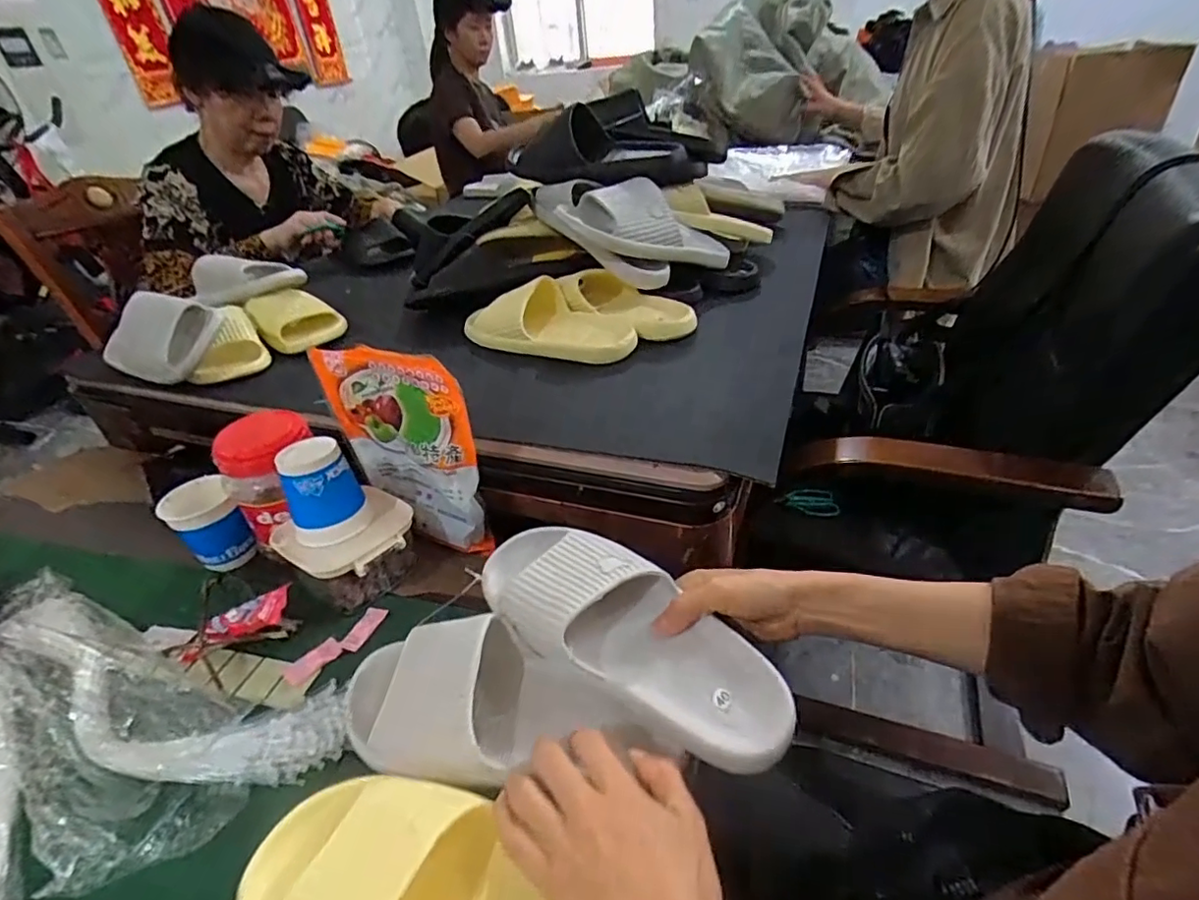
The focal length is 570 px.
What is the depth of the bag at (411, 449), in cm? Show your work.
Edges: (368, 346), (462, 551)
Real size across the line of sight ~ 22.0 cm
Size in pixels = sqrt((462 - 368)**2 + (551 - 346)**2) = 226 px
Distance = focal length * real size / size in pixels = 570 * 22.0 / 226 = 55.5 cm
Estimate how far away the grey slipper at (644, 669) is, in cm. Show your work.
Edges: (499, 546), (789, 747)
Real size across the line of sight ~ 25.9 cm
Size in pixels = sqrt((789 - 499)**2 + (747 - 546)**2) = 353 px
Distance = focal length * real size / size in pixels = 570 * 25.9 / 353 = 41.8 cm
